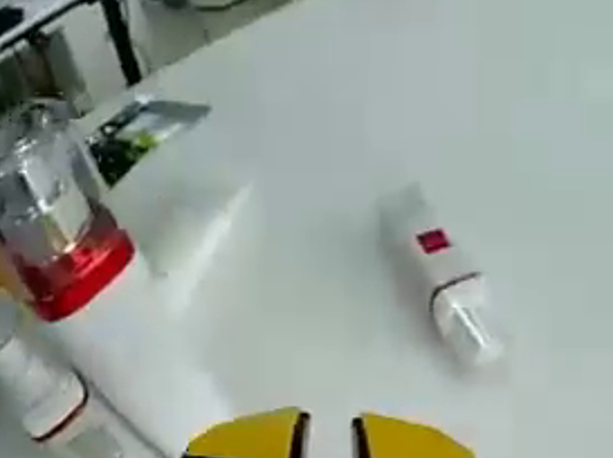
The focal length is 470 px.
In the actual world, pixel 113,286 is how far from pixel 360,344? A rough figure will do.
~14 centimetres

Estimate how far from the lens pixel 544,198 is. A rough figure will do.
Maybe 29 centimetres.

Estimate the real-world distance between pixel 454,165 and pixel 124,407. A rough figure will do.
About 28 centimetres, straight-line.

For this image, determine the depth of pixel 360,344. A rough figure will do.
Maybe 24 centimetres.

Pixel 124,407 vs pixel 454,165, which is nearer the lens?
That would be pixel 124,407.

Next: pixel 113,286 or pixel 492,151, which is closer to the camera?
Pretty sure it's pixel 113,286.

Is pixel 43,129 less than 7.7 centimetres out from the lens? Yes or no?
No.

